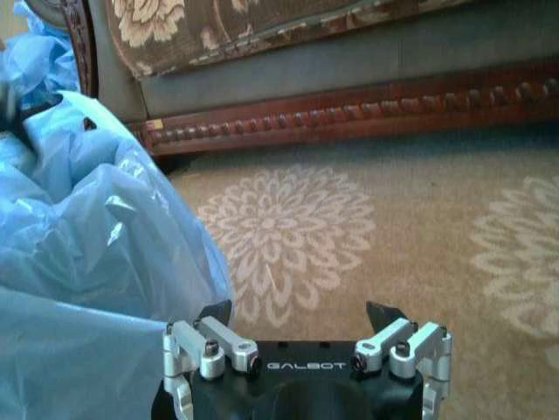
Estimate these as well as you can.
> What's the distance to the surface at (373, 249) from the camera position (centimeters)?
50.1 centimeters
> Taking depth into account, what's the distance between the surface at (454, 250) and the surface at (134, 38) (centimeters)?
72.1 centimeters
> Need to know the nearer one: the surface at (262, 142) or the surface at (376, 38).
the surface at (376, 38)
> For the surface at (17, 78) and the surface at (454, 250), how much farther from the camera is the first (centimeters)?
65.8 centimeters
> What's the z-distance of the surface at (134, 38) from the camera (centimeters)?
63.6 centimeters
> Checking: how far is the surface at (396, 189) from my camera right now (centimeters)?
61.5 centimeters
